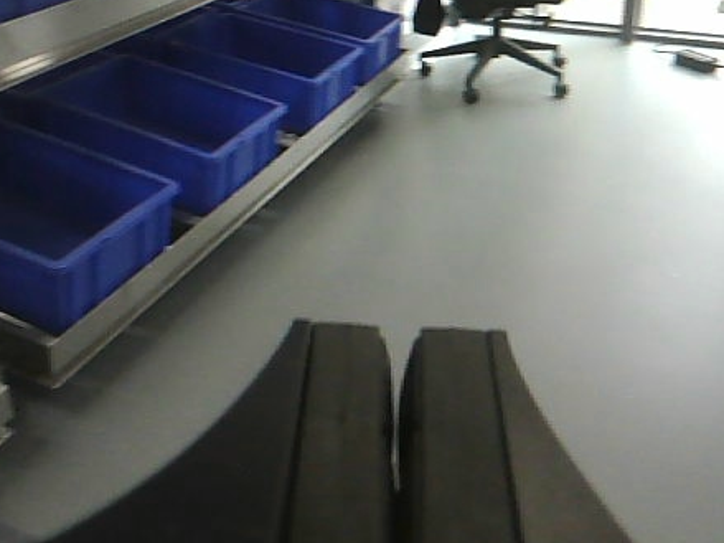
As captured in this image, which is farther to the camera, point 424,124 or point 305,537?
point 424,124

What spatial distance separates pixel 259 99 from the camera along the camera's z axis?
1.952 m

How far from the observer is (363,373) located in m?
0.106

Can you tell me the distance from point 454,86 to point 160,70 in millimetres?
1431

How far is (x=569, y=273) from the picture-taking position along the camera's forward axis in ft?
6.474

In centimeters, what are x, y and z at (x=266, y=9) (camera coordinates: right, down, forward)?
(-33.1, -90.3, 274.9)

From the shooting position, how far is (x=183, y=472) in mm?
86

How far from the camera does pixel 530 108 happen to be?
2935mm

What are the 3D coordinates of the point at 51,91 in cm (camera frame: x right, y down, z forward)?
(-73.1, -42.5, 191.3)

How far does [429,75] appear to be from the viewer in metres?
3.288

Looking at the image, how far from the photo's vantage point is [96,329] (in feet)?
4.913

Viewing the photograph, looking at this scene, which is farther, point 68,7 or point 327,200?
point 327,200

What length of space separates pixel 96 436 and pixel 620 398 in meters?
0.992

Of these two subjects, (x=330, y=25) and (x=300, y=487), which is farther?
(x=330, y=25)

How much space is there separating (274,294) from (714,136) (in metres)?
1.626

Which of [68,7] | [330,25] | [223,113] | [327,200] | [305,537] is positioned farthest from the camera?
[330,25]

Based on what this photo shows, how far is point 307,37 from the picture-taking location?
2434mm

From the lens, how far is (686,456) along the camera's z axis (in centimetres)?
145.8

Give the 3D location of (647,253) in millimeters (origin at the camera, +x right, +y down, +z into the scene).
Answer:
(714, -46, 2037)

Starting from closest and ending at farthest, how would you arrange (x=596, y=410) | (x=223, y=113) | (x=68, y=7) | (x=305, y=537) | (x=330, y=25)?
(x=305, y=537)
(x=68, y=7)
(x=596, y=410)
(x=223, y=113)
(x=330, y=25)

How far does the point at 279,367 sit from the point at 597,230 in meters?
2.137

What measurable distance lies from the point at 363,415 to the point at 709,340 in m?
1.799

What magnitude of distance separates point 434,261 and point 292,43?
0.895 meters
